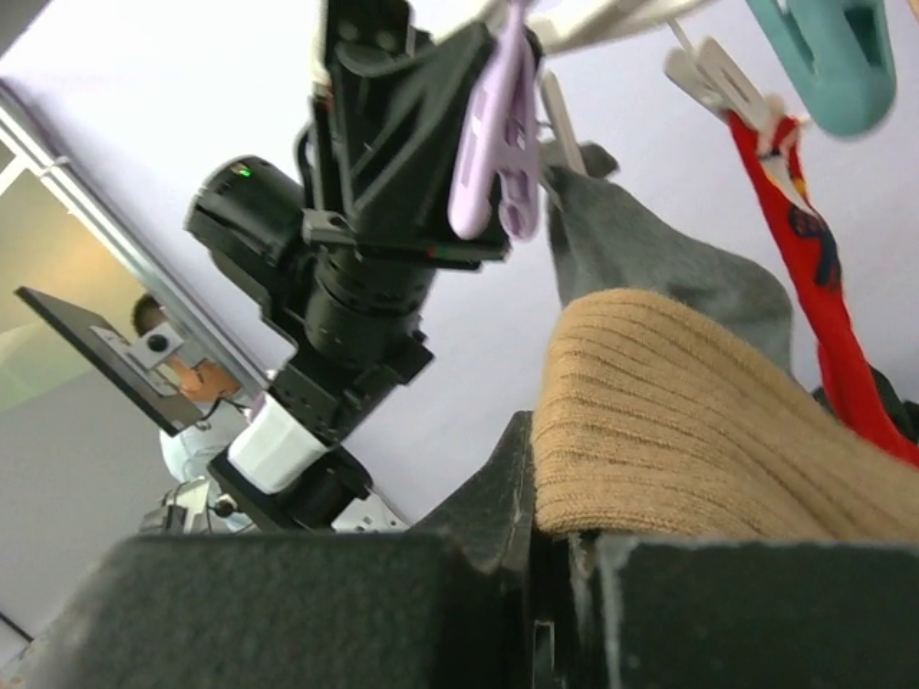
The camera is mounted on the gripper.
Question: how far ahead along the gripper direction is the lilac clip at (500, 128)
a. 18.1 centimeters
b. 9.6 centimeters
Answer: b

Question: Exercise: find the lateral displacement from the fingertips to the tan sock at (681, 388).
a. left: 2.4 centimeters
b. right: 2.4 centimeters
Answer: b

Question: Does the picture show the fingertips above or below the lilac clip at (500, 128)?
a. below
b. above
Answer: a

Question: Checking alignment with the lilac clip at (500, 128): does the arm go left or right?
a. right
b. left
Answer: b

